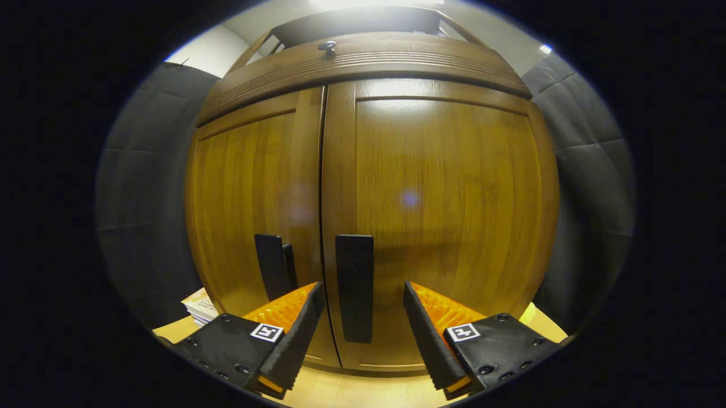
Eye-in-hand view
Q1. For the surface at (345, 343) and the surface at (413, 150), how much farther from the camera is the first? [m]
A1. 0.027 meters.

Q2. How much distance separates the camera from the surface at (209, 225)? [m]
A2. 0.205 meters.

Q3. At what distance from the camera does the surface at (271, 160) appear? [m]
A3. 0.182 meters.

